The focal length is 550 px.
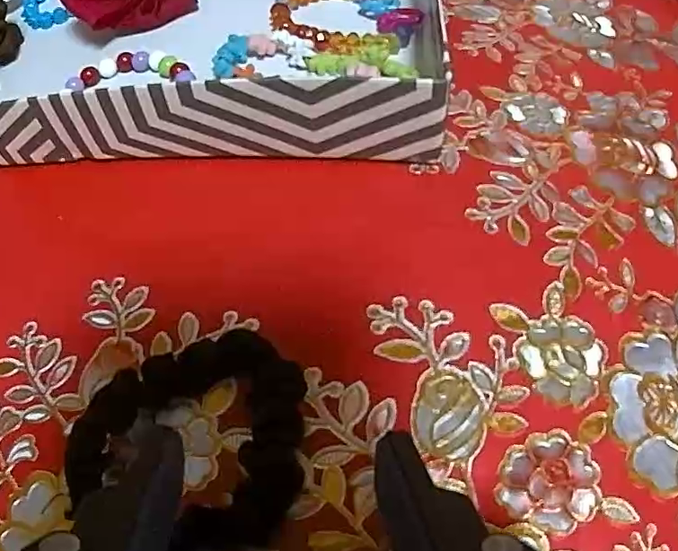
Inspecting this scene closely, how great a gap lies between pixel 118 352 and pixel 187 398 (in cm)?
2.8

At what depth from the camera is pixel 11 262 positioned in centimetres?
17.7

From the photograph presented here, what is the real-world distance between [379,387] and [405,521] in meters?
0.058

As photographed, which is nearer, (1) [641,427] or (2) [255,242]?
(1) [641,427]

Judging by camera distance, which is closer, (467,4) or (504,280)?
(504,280)

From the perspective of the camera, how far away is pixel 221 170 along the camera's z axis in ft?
0.639

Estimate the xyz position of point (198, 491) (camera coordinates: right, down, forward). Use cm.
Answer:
(-3.6, 5.6, 13.1)

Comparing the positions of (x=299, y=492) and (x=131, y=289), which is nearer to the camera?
(x=299, y=492)

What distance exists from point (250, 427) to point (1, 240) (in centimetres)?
12.8

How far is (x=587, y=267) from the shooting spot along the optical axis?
16.5 centimetres

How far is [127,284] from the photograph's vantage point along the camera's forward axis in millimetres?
169

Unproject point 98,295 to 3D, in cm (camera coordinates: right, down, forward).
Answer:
(-7.8, 0.6, 16.7)

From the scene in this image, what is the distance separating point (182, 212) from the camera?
0.185 metres

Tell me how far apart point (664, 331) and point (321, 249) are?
113 millimetres

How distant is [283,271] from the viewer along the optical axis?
16.9 cm

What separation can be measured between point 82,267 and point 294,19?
0.161 m

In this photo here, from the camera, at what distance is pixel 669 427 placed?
134 mm

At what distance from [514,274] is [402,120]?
0.198 ft

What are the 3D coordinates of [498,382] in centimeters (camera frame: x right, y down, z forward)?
(4.4, 2.9, 14.5)

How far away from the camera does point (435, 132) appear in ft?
0.582

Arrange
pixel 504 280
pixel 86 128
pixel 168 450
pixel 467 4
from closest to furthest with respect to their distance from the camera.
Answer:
pixel 168 450
pixel 504 280
pixel 86 128
pixel 467 4

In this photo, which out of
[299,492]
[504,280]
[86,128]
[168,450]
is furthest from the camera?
[86,128]

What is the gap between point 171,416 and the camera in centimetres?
14.3
